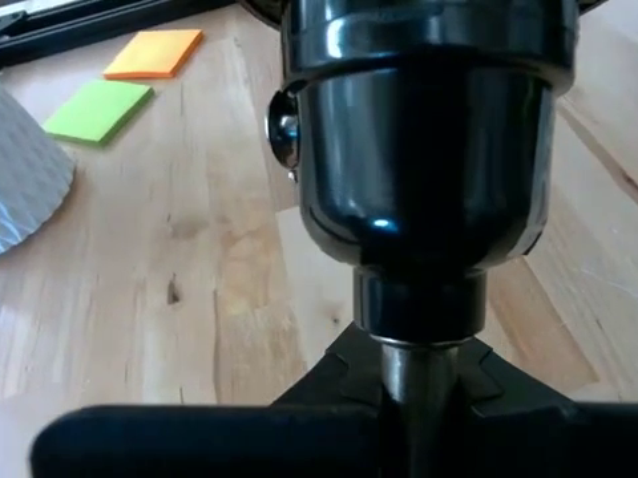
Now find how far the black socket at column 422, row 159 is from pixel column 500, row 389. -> 3.5 centimetres.
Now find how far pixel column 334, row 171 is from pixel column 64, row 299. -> 27.9 centimetres.
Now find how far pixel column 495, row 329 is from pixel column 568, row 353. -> 3.5 centimetres.
